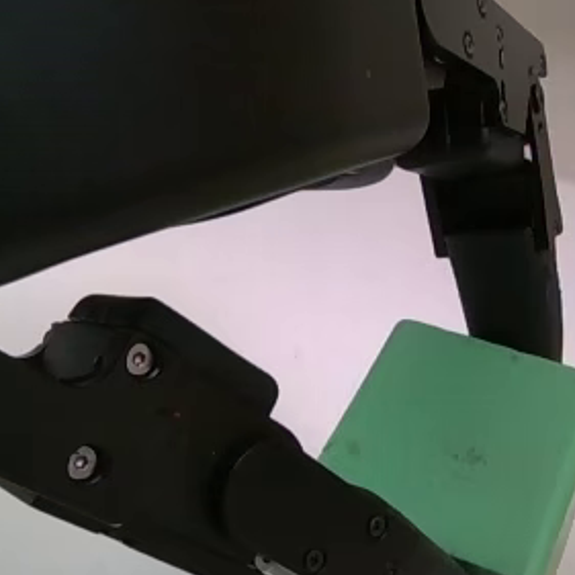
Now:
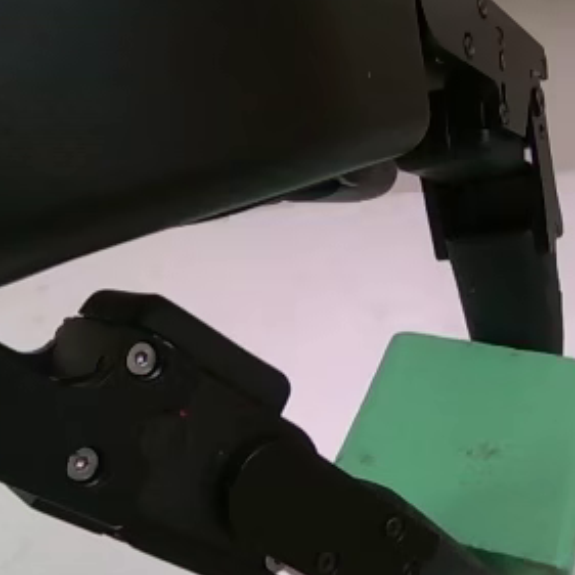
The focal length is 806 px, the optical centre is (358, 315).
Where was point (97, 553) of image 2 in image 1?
[278, 295]
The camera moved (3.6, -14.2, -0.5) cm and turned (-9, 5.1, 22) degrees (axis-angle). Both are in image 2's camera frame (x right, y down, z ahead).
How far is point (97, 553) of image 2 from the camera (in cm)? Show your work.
Same point in image 1: (278, 295)
Lens distortion: small
With the camera's turn undone = (278, 295) rotated by (9, -5.1, -22) degrees = (179, 215)
Parallax in y = 215 - 553 = -338 px
Pixels from centre = 215 - 315 = -100 px
Depth = (focal length · move down - pixels from centre · move ahead) / parallax = (806 · (-14.2) - (-100) · (-0.5)) / (-338) = (-11445.2 - 50) / (-338) = -11495.2 / (-338) = 34.0 cm
